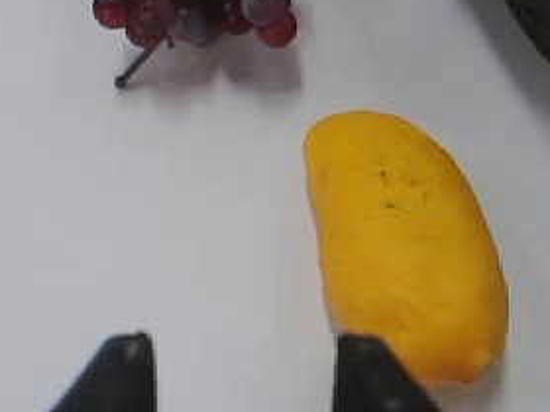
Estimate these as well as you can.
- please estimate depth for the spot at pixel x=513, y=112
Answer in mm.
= 432
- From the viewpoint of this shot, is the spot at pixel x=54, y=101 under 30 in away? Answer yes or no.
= Yes
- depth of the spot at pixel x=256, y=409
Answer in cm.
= 34.5
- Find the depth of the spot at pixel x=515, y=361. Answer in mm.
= 360
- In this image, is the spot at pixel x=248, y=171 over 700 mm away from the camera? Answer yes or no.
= No
